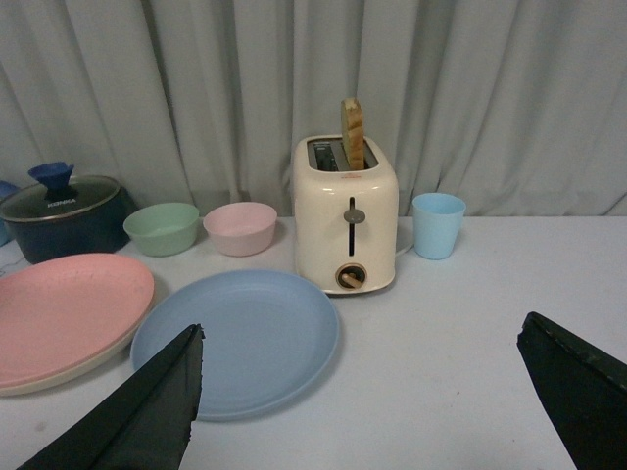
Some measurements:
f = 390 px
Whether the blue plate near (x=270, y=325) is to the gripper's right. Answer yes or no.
no
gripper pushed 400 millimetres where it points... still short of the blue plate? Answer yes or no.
no
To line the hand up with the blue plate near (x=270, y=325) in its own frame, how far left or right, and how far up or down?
left 61 millimetres, then down 256 millimetres
